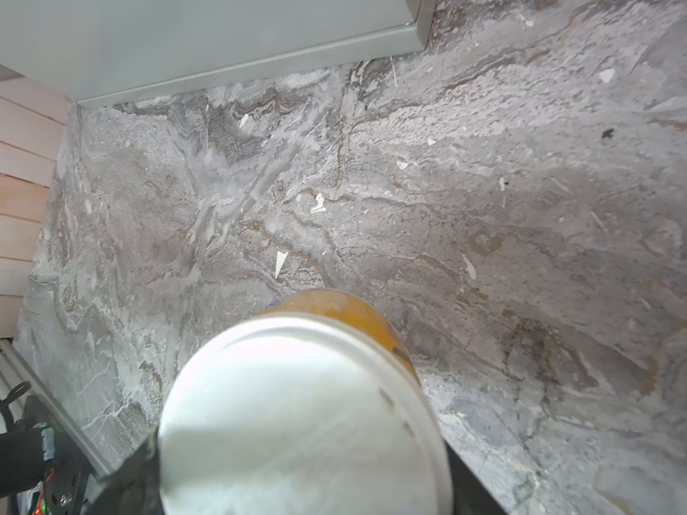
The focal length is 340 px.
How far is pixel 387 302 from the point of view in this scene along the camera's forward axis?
0.205m

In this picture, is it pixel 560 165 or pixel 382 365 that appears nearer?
pixel 382 365

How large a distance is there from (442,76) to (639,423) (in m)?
0.178

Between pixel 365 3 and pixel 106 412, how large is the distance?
0.412m

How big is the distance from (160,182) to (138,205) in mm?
44

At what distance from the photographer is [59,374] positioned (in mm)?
393

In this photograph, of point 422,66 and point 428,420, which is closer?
point 428,420

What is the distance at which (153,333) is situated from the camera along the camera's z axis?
308mm

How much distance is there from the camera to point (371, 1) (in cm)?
18.7

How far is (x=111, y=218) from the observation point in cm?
38.7

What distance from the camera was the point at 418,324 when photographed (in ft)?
0.641

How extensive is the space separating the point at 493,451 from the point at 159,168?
369mm

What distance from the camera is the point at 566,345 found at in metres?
0.166

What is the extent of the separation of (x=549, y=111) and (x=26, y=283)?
728 millimetres

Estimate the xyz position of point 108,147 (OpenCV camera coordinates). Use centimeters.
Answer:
(-32.5, -14.3, 42.0)

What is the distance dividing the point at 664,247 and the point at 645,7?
10.0cm

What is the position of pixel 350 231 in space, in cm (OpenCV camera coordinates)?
(0.2, -1.6, 22.4)

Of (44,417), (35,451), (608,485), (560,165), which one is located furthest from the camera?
(44,417)

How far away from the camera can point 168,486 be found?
7.4 centimetres

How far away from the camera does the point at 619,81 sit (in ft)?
0.563

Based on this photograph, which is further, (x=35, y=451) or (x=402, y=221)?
(x=35, y=451)

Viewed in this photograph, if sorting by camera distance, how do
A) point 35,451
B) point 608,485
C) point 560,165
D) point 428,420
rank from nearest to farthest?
point 428,420 < point 608,485 < point 560,165 < point 35,451

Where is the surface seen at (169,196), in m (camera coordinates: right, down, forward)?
(-0.182, -0.060, 0.329)
